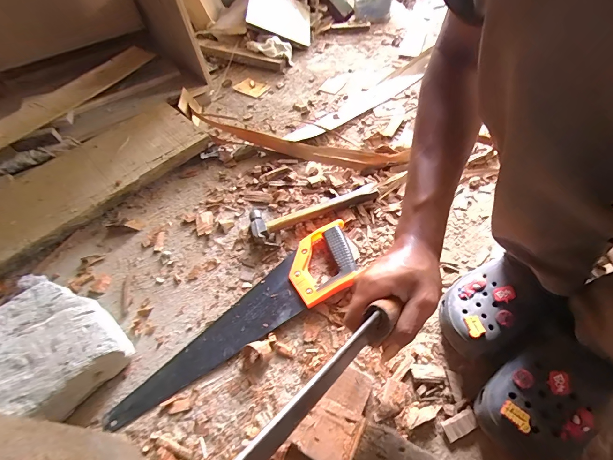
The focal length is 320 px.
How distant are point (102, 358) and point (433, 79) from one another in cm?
54.7

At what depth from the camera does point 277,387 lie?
1.432ft

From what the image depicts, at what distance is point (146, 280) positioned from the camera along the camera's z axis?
56.9cm

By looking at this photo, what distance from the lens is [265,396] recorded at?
1.412 feet

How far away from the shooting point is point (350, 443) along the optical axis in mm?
339

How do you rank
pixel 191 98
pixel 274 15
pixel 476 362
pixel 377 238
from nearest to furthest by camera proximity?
1. pixel 476 362
2. pixel 377 238
3. pixel 191 98
4. pixel 274 15

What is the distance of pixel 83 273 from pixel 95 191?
0.165 m

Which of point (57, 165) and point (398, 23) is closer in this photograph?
point (57, 165)

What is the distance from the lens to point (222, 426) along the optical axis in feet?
1.361

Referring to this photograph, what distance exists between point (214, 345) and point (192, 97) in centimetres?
66.1

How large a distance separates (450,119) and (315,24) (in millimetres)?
969

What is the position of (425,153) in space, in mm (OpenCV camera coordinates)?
(137, -88, 360)

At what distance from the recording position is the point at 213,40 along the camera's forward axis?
1016 mm

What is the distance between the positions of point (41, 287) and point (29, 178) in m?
0.303

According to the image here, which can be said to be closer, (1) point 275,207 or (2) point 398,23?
(1) point 275,207

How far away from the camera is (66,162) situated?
0.713 meters

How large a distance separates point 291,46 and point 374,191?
0.678 meters

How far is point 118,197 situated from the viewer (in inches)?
25.89

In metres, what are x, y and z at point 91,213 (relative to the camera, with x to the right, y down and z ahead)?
(-0.415, -0.032, 0.642)

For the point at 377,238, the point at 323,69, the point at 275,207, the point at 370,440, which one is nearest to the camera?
the point at 370,440

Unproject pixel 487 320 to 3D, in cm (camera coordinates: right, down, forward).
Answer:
(24.0, 12.0, 40.7)

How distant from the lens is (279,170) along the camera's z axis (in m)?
0.685
